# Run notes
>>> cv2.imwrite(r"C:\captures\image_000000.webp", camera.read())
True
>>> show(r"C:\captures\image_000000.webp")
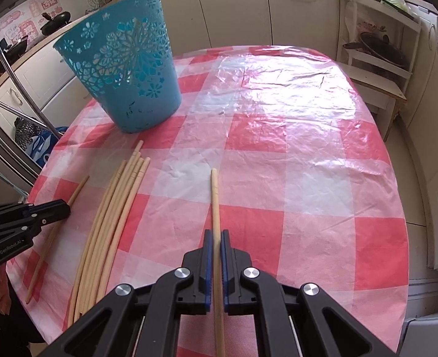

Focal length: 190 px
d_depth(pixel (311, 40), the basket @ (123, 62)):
23.1 in
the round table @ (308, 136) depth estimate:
6.5 in
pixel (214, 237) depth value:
5.0 in
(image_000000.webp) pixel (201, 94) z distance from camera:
9.5 in
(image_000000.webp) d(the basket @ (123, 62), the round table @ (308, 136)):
7.6 in
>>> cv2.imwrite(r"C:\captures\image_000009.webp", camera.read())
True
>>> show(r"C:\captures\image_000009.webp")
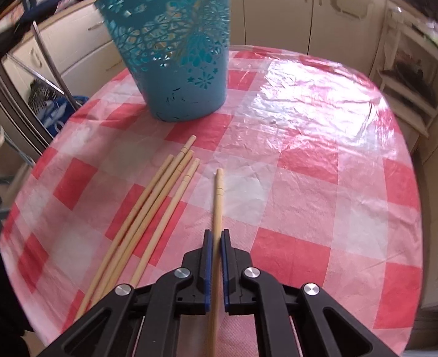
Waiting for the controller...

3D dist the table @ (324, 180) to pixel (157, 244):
5.6 in
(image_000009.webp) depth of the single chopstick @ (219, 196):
5.7 in
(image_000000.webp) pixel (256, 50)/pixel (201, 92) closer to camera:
pixel (201, 92)
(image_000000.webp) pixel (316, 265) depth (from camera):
4.1 in
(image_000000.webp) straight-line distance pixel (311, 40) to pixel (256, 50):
31.6 in
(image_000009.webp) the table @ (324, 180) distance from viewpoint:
5.7 in
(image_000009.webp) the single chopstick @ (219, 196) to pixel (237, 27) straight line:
45.5 in
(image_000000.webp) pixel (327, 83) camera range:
8.2 in
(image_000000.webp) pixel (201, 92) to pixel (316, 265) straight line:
9.5 in
